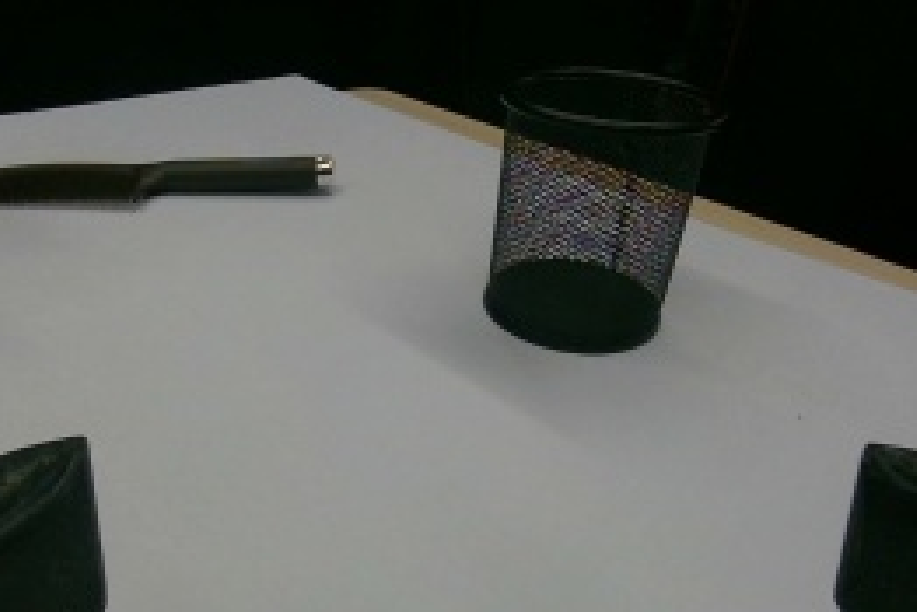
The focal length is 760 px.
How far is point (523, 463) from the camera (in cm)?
27.0
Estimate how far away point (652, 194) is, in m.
0.295
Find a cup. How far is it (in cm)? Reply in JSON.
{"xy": [610, 131], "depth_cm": 27.7}
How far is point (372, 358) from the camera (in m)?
0.320
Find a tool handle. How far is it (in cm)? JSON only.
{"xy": [229, 173], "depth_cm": 45.2}
